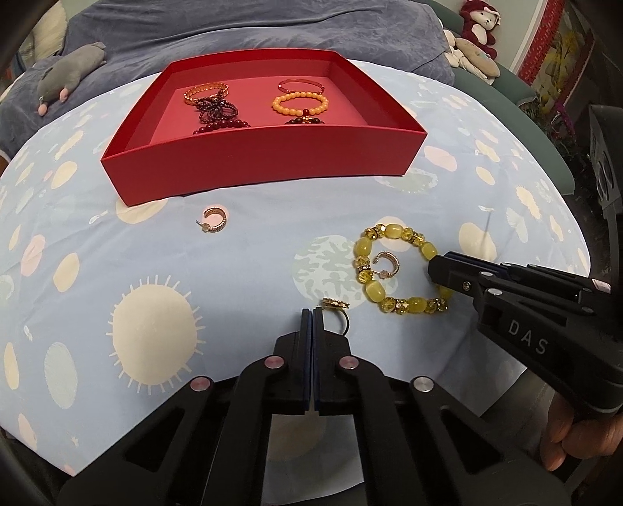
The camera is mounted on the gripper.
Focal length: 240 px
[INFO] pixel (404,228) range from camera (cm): 16.9
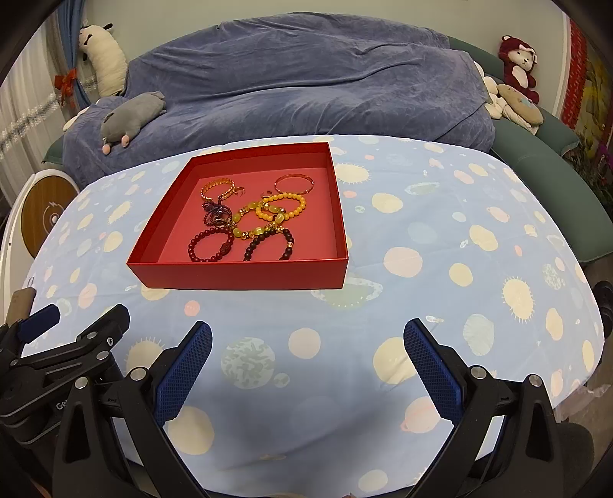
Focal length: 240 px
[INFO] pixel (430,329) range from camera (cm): 20.6
